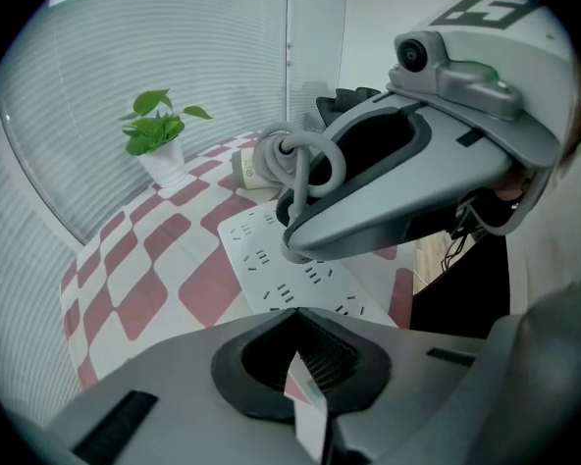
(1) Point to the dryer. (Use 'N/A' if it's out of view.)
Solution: N/A
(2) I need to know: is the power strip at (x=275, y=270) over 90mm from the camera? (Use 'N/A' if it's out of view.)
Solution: yes
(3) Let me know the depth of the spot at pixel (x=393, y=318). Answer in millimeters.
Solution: 123mm
